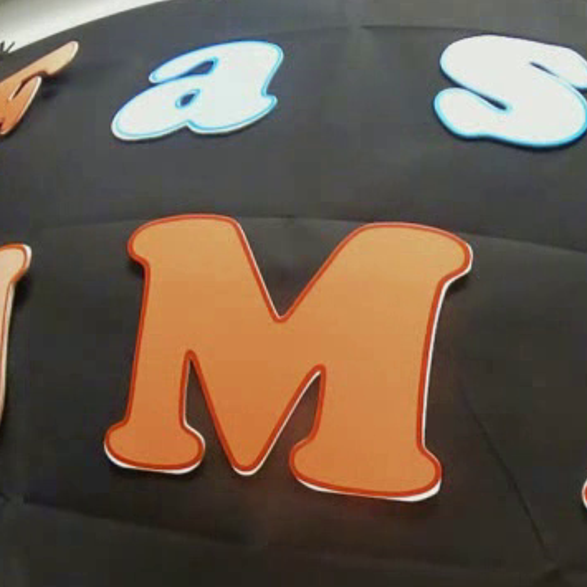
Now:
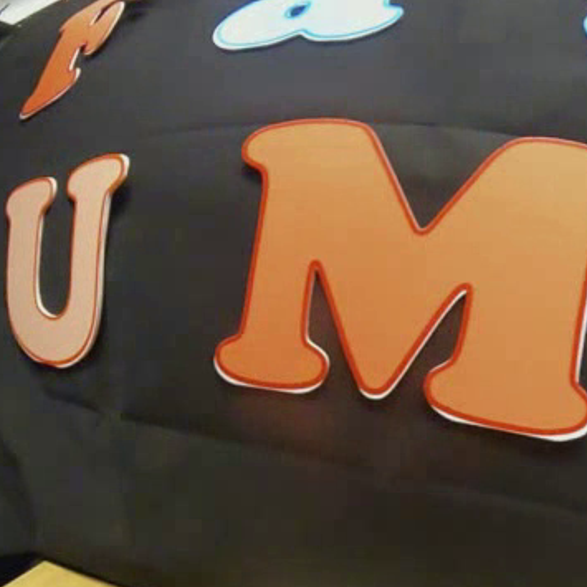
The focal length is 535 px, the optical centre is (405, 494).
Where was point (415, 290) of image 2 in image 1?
[276, 373]
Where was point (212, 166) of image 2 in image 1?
[103, 257]
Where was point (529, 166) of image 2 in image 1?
[371, 252]
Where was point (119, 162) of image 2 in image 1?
[22, 253]
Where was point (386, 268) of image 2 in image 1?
[250, 355]
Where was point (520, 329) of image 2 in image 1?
[368, 402]
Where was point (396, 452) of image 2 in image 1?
[268, 522]
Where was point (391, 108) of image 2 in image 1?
[257, 200]
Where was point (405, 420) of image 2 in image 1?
[275, 492]
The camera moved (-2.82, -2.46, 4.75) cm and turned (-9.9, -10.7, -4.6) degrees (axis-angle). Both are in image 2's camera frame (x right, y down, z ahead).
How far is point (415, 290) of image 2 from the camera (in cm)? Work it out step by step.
Match in image 1: (276, 373)
Lens distortion: too large to triangulate
Depth by eye ≈ 41.8 cm
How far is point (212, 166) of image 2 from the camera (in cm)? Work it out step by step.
Match in image 1: (103, 257)
Lens distortion: too large to triangulate
Depth by eye ≈ 40.5 cm
